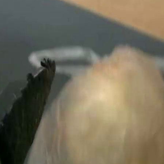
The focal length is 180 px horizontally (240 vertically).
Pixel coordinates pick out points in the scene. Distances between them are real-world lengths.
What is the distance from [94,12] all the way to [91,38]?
0.044 m

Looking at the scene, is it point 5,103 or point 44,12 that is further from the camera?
point 44,12

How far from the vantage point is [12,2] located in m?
0.295

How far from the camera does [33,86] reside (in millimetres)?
105

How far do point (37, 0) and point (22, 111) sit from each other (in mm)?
223

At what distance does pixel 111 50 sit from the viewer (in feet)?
0.673

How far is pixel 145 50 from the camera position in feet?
0.643

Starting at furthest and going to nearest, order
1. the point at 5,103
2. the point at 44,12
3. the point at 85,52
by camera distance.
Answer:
the point at 44,12 → the point at 85,52 → the point at 5,103

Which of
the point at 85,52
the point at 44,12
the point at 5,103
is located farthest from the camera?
the point at 44,12

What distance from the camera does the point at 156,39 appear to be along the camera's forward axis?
203 mm

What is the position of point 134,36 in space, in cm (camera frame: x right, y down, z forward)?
(6.4, -4.2, 21.1)

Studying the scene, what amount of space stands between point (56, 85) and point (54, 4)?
0.399 feet

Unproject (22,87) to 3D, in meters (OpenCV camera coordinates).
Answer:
(-0.029, 0.002, 0.097)

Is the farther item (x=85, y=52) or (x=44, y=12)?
(x=44, y=12)

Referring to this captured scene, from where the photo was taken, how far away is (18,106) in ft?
0.299

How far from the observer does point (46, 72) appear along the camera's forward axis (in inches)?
4.72

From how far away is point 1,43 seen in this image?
0.246 meters

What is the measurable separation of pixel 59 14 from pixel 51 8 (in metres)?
0.020

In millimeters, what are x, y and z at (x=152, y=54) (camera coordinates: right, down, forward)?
(79, -23, 191)

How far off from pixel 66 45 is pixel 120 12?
0.085 metres

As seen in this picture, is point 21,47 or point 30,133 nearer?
point 30,133

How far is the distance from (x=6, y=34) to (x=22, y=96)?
18.1 cm

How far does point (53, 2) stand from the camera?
0.913ft
